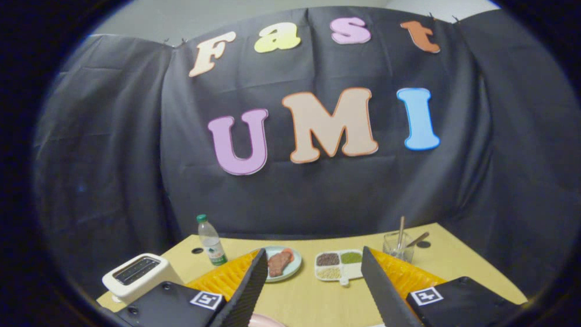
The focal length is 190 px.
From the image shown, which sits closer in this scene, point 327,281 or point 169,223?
point 327,281

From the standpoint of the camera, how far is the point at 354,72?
0.698 meters

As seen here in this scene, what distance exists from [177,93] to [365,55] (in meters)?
0.961

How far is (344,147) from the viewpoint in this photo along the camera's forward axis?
733 mm

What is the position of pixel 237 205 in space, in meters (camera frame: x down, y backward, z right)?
(0.215, -0.842, -0.246)

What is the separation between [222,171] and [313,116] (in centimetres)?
48.6

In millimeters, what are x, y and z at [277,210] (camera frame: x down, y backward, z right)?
(232, -809, -59)

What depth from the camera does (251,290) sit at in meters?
0.090

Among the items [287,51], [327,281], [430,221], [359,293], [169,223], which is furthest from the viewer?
[169,223]

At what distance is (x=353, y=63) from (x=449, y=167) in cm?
66.2

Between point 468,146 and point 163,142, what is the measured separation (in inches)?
59.28

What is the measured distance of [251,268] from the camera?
10.4 cm

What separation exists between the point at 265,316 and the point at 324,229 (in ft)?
1.742

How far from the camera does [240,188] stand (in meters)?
0.832

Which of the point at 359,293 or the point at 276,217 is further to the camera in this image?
the point at 276,217

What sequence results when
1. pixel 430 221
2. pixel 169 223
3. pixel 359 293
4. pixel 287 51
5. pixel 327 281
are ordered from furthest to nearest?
1. pixel 169 223
2. pixel 287 51
3. pixel 430 221
4. pixel 327 281
5. pixel 359 293

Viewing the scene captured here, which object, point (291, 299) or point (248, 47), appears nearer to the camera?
point (291, 299)

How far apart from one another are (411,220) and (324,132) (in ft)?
1.861

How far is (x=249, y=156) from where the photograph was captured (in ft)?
2.663

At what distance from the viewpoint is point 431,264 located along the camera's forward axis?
371 mm

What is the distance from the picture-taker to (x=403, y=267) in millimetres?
89

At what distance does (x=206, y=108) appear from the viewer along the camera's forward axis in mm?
832

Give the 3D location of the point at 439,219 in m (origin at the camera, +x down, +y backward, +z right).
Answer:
(0.278, -0.629, 0.656)
